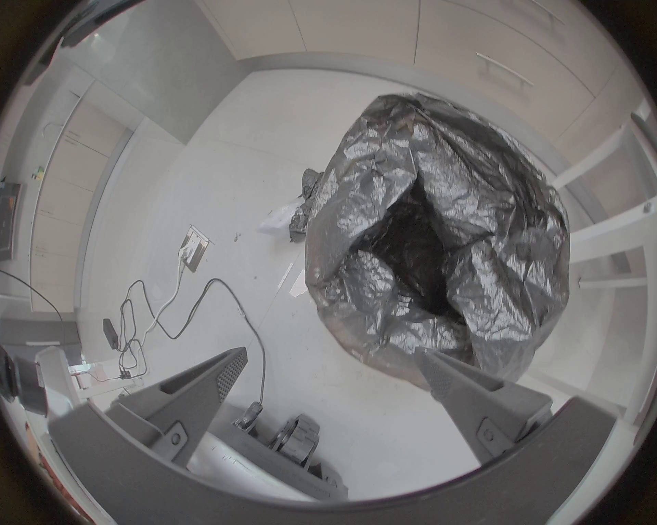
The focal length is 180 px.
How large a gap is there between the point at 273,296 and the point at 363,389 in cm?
30.2

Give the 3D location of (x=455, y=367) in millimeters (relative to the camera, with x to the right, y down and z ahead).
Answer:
(55, 46, 59)

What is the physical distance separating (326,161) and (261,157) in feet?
0.688

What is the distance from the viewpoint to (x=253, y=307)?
0.415 metres

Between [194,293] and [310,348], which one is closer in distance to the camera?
[310,348]

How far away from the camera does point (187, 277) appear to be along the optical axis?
472 mm

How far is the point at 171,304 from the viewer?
0.476 metres

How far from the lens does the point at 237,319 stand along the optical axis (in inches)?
16.47

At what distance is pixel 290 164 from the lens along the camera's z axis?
0.447 metres

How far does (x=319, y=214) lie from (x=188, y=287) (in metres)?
0.553

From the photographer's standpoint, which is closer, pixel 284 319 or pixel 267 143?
pixel 284 319

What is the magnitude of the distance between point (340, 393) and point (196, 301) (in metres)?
0.478

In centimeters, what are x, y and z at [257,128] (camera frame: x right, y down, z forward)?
(-24.5, -46.3, 49.5)

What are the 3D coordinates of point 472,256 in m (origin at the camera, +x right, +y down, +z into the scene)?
(0.114, -0.004, 0.116)

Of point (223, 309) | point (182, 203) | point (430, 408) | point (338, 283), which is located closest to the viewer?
point (338, 283)

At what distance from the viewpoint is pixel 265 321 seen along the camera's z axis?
1.328 ft

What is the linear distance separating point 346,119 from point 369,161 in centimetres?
45.1

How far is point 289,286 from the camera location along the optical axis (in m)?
0.404

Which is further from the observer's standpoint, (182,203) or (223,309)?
(182,203)

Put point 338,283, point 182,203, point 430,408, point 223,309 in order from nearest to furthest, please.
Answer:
point 338,283 → point 430,408 → point 223,309 → point 182,203

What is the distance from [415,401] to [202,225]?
0.762 meters

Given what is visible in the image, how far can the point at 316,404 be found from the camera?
358mm

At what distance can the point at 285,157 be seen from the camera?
1.489 ft
